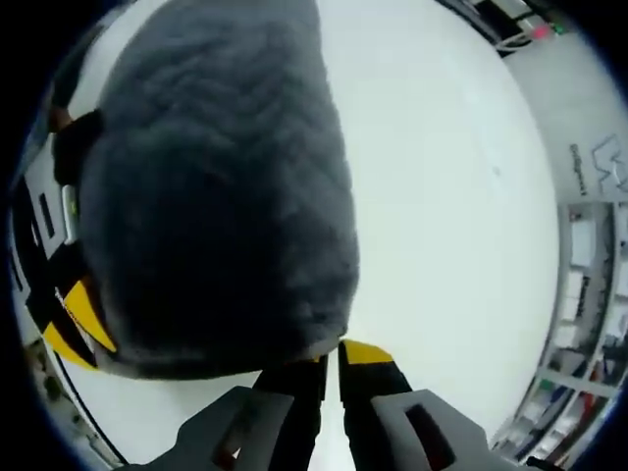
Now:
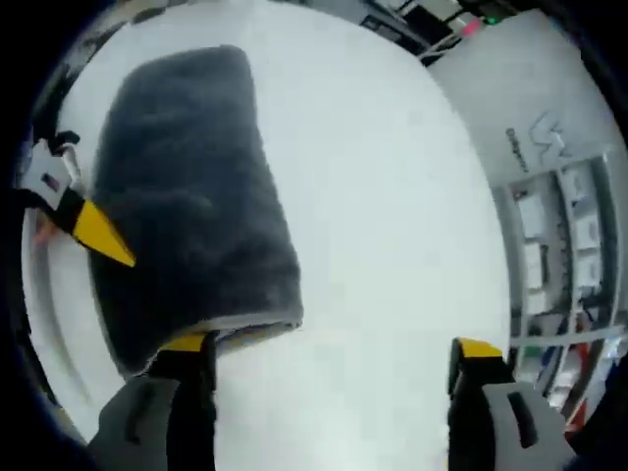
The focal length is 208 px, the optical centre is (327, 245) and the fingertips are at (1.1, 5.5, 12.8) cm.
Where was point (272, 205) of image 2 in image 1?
[335, 165]
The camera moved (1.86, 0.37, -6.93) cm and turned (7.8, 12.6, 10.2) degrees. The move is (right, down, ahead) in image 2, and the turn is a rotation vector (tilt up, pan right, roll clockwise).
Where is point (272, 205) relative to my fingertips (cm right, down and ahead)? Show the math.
Match in image 1: (335, 165)
Lens distortion: too large to triangulate
Depth ≈ 15.3 cm
Right of the camera ≈ -4.2 cm
Down from the camera ≈ -3.0 cm
Offset = (right, down, depth) - fingertips = (-4.2, -3.0, 15.3) - (1.1, 5.5, 12.8) = (-5.3, -8.5, 2.5) cm
Between the fingers? no
